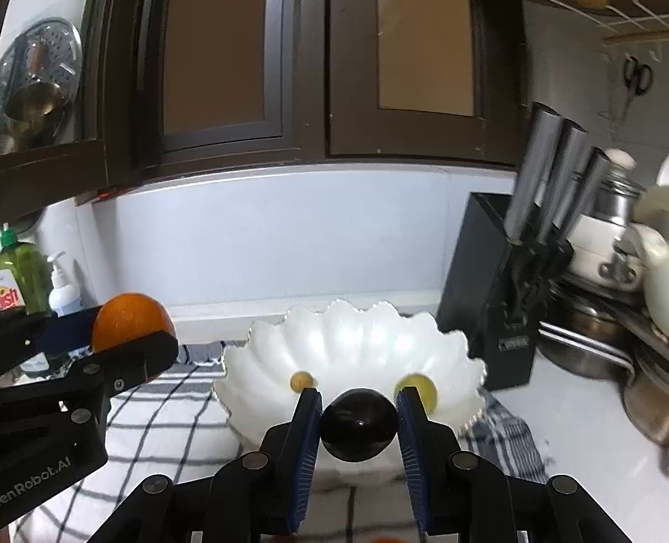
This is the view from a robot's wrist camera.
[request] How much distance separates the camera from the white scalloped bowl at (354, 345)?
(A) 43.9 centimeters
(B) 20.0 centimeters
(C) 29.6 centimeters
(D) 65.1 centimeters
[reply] A
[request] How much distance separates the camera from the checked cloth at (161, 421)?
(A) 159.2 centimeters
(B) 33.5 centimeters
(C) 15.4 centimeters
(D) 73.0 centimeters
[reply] B
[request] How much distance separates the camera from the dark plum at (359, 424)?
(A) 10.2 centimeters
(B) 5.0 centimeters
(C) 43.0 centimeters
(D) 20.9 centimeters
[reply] A
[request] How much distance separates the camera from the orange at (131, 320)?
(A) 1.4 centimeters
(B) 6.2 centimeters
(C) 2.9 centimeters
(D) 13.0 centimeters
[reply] D
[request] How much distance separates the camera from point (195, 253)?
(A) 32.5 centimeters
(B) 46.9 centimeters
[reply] B
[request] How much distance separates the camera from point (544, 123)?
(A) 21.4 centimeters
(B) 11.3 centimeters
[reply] A
